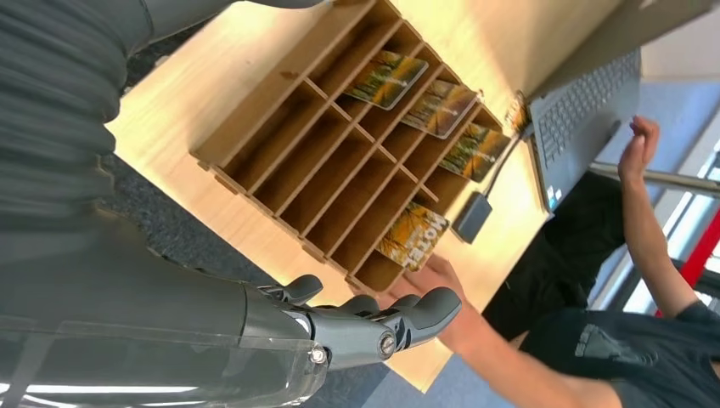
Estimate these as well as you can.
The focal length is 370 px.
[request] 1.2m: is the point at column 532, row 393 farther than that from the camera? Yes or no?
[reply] no
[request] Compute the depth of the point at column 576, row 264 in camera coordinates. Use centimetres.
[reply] I'd say 81.6cm.
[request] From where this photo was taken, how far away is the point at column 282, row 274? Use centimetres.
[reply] Close to 40.6cm.
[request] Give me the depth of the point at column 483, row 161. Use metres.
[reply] Approximately 0.371m.
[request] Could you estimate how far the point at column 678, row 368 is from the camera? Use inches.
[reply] It's roughly 22.6in from the lens.
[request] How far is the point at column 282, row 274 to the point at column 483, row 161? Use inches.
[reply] Close to 9.7in.
